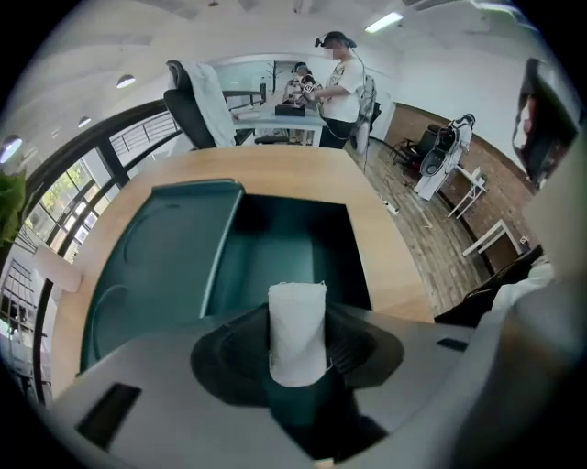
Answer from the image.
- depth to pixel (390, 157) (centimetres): 257.4
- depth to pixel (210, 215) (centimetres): 14.6
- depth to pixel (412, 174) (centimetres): 218.8
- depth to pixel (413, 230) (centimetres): 130.7
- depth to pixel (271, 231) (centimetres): 23.6
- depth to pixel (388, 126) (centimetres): 285.2
